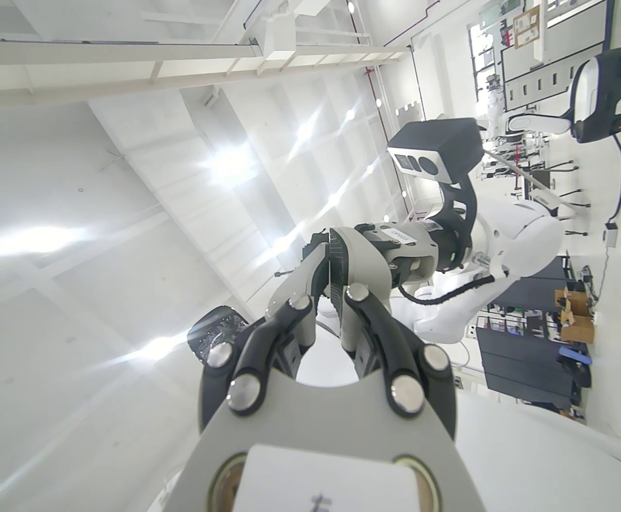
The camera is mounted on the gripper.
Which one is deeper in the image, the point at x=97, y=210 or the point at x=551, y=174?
point at x=551, y=174
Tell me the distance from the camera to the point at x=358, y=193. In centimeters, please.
562
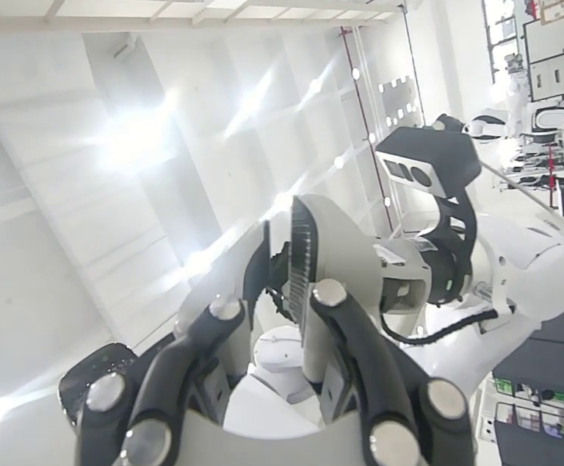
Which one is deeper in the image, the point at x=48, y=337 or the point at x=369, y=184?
point at x=369, y=184
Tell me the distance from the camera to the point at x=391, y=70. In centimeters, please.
672
